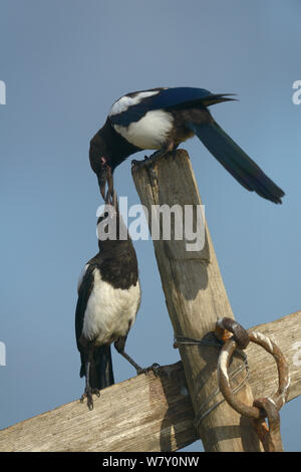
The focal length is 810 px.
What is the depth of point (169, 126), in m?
1.36
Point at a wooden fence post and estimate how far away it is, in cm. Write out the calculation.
Position in the image: (196, 303)
Edges: (160, 159), (229, 451)
Size in the image = sqrt((229 - 160)^2 + (451 - 159)^2) = 300 px
Real size: about 40.3 cm
Depth = focal length * real size / size in the image = 810 * 40.3 / 300 = 108.8 cm
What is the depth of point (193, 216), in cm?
110.6
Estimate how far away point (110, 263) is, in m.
1.50
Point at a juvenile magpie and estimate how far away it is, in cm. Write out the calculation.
Position in the image: (107, 304)
Edges: (91, 407), (115, 196)
Size in the image = sqrt((115 - 91)^2 + (407 - 196)^2) = 212 px
Real size: about 39.3 cm
Depth = focal length * real size / size in the image = 810 * 39.3 / 212 = 150.2 cm
